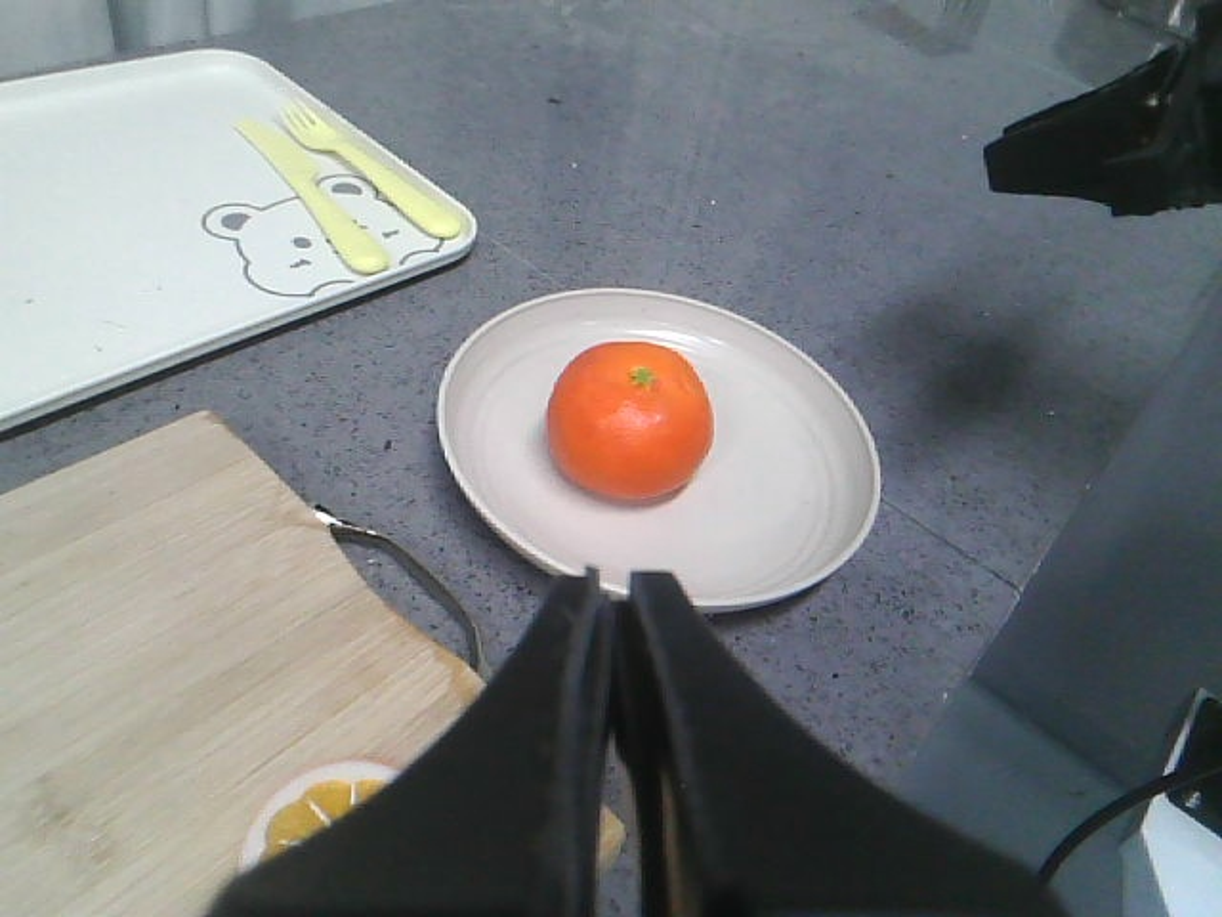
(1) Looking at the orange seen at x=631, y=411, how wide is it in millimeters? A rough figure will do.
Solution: ~71 mm
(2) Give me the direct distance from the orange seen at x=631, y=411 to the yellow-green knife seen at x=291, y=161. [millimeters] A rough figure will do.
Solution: ~303 mm
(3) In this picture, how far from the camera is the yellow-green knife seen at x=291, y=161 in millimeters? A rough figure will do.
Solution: ~556 mm
